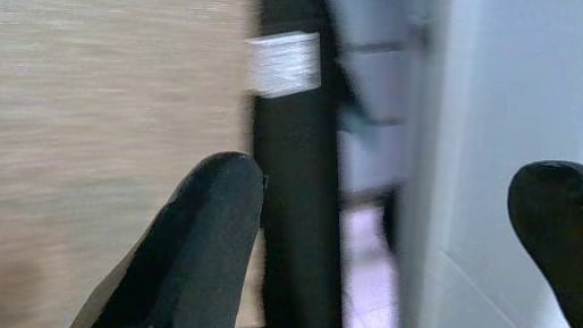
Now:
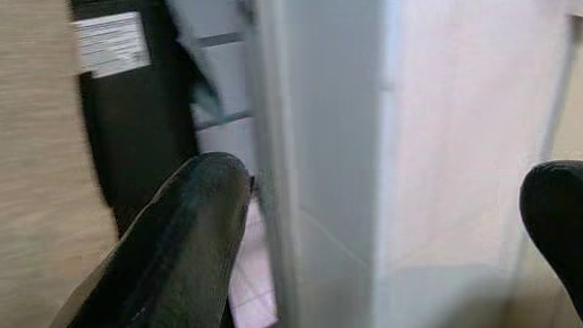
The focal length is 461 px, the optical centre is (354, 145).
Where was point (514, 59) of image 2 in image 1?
out of view
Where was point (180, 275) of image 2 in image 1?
on the gripper
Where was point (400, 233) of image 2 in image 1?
out of view
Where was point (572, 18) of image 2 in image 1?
out of view
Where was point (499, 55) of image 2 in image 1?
out of view
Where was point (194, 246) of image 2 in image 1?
on the gripper
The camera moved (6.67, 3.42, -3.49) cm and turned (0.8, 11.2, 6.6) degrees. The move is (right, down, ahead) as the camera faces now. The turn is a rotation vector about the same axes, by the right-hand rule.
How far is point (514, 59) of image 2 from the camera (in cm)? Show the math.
Match in image 1: out of view, so can't triangulate
Depth by eye ≈ 33.9 cm
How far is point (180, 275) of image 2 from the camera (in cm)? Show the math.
Match in image 1: it moves with the camera, so can't triangulate
Depth by eye ≈ 6.5 cm
